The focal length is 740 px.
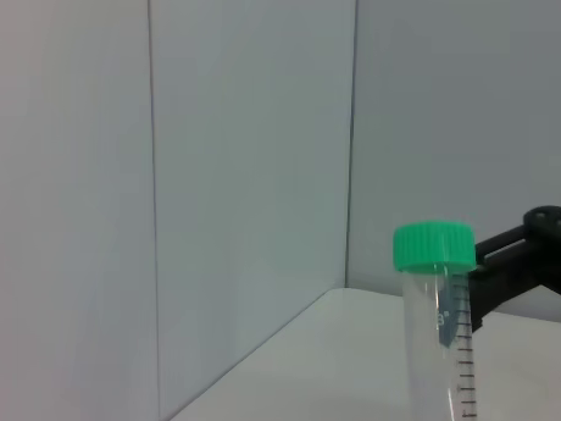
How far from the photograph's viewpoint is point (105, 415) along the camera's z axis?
0.49m

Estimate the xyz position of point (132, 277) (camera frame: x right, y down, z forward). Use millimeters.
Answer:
(-98, 45, 492)

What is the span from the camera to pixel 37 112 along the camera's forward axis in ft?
1.30

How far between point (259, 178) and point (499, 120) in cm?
27.9

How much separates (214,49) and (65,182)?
0.579 ft

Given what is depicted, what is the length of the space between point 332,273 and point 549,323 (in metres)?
0.23

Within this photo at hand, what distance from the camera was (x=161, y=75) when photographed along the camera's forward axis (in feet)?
1.61

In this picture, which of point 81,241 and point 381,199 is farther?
point 381,199

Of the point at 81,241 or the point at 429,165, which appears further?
the point at 429,165

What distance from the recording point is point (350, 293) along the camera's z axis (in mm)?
842

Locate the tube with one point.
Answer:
(440,372)

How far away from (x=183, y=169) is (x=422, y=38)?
14.19 inches

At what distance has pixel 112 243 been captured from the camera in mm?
469

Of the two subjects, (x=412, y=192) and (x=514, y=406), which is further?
(x=412, y=192)

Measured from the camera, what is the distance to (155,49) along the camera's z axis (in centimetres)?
48.2

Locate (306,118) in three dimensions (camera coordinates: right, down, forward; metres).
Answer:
(0.025, -0.088, 0.713)

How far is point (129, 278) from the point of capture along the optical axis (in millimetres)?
490

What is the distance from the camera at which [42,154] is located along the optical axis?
40.3 centimetres
